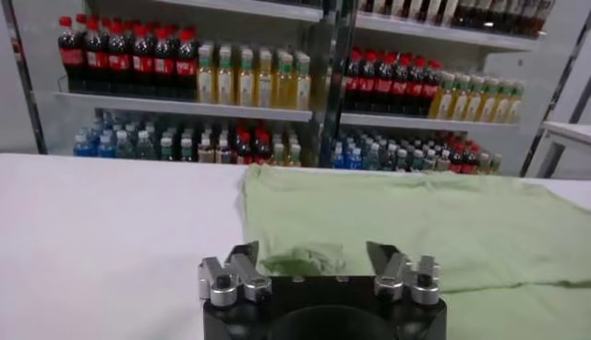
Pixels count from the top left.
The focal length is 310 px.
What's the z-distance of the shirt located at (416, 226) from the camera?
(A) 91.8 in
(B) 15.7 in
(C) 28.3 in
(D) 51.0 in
B
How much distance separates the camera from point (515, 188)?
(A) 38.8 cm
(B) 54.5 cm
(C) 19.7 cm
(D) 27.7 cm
B
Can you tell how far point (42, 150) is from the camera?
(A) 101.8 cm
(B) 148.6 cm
A
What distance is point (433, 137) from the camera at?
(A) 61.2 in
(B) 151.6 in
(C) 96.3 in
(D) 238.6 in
A
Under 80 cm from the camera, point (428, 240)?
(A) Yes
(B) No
A
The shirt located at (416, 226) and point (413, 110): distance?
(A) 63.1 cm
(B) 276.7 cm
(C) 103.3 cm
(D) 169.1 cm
C
